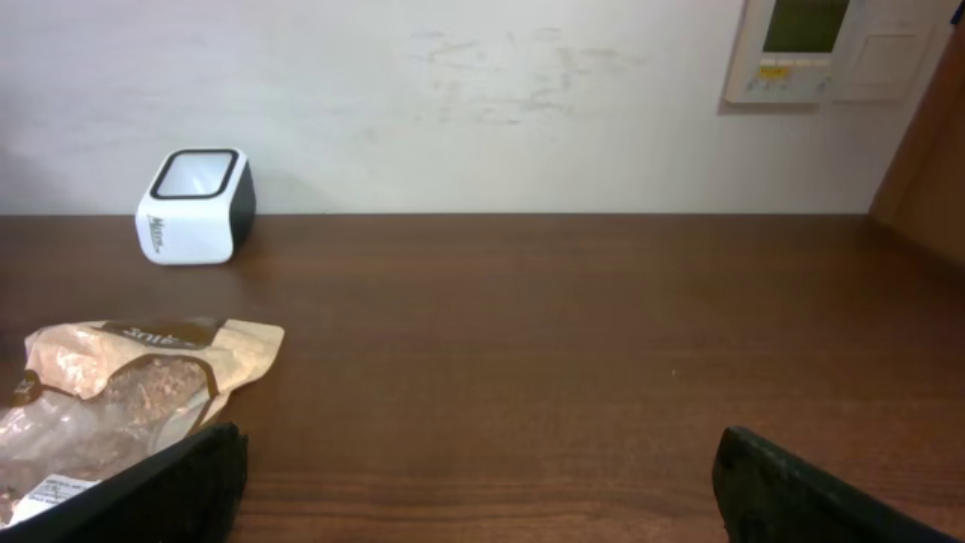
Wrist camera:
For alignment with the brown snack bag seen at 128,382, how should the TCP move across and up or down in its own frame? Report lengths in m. Left by 0.217 m / down by 0.116 m
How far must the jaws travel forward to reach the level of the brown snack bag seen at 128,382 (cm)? 17.0 cm
